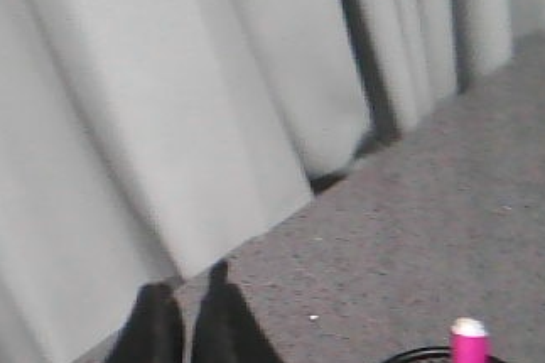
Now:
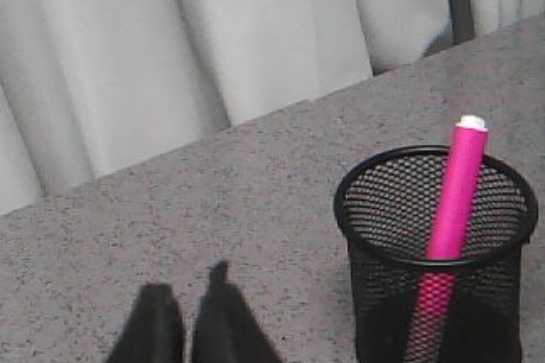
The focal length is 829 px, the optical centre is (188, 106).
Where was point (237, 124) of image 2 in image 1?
[189, 277]
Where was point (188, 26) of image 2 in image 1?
[125, 191]
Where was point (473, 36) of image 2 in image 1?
[397, 134]
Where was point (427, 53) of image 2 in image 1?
[358, 154]
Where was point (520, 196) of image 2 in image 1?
out of view
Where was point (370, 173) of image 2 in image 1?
out of view
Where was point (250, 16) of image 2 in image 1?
[190, 173]
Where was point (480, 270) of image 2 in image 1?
out of view
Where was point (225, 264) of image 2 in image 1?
out of view
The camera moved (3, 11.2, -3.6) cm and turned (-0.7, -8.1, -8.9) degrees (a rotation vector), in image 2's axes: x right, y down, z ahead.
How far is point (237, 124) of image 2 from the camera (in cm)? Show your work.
Match in image 1: (189, 277)
Lens distortion: small
With the camera's turn undone = (189, 277) rotated by (0.7, 8.1, 8.9) degrees = (280, 275)
Disparity in y = 275 - 124 = 151 px
Pixels from centre = 275 - 106 = 169 px
Depth = (focal length · move down - pixels from centre · move ahead) / disparity = (829 · 11.2 - 169 · (-3.6)) / 151 = (9284.8 - (-608.4)) / 151 = 9893.2 / 151 = 65.5 cm
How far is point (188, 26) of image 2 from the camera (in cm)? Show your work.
Match in image 1: (125, 191)
Lens distortion: small
With the camera's turn undone = (125, 191) rotated by (0.7, 8.1, 8.9) degrees = (230, 179)
Disparity in y = 179 - 26 = 153 px
Pixels from centre = 179 - 106 = 73 px
Depth = (focal length · move down - pixels from centre · move ahead) / disparity = (829 · 11.2 - 73 · (-3.6)) / 153 = (9284.8 - (-262.8)) / 153 = 9547.6 / 153 = 62.4 cm
